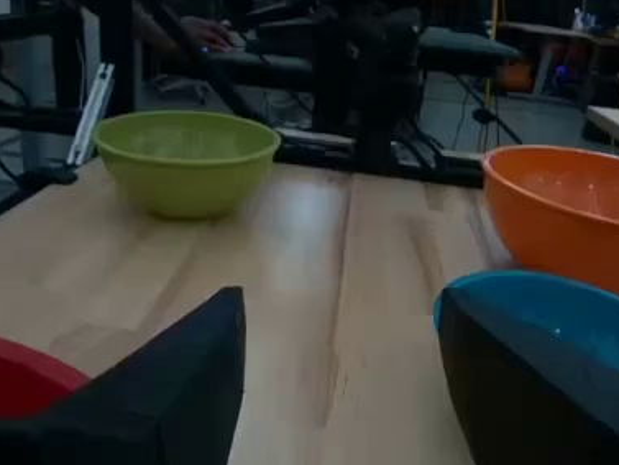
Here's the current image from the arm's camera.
- distance camera to the blue bowl @ [614, 339]: 34.1 cm
- deeper object, the spot at pixel [590, 94] vs the spot at pixel [560, 232]: the spot at pixel [590, 94]
- distant one of the spot at pixel [74, 245], the spot at pixel [237, 375]: the spot at pixel [74, 245]
- distance camera to the spot at pixel [173, 212]: 50.7 cm
- range to the spot at pixel [375, 227]: 56.7 cm
- depth reading for the spot at pixel [284, 437]: 29.6 cm
